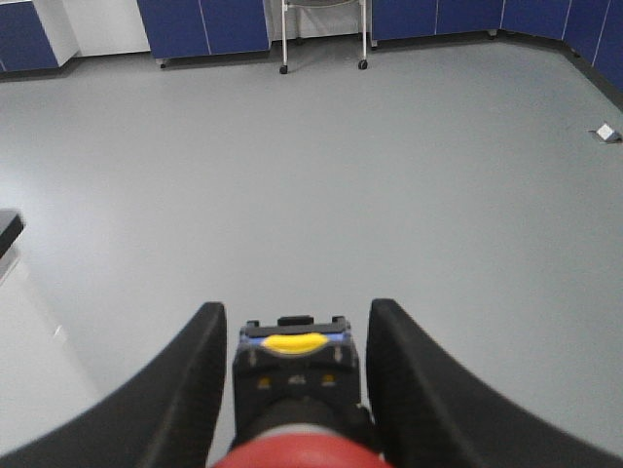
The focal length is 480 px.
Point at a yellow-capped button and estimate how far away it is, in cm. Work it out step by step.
Location: (308, 341)
Edge pixels: (263, 345), (327, 342)
Span in pixels = sqrt((327 - 263)^2 + (345 - 342)^2) = 64 px
True span ≈ 1.6 cm
Depth = focal length * true span / span in pixels = 480 * 1.6 / 64 = 12.0 cm
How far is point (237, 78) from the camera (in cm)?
304.1
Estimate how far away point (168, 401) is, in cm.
7.4
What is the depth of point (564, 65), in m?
2.65
